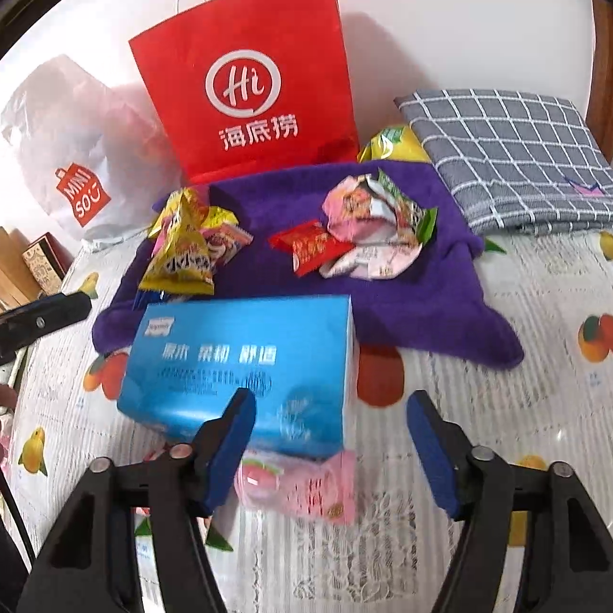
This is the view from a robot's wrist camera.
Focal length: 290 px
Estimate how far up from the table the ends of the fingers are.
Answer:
6.7 cm
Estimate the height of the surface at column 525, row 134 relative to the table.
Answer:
7.0 cm
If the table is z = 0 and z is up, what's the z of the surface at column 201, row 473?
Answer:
12.1 cm
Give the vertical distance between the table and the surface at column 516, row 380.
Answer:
0.0 cm
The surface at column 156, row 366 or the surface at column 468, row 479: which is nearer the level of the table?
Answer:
The surface at column 156, row 366
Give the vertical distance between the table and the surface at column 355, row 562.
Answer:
0.0 cm
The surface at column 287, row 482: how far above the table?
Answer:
3.1 cm
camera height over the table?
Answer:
19.4 cm
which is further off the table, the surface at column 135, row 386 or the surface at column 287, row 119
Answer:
The surface at column 287, row 119
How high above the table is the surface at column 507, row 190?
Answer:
3.9 cm
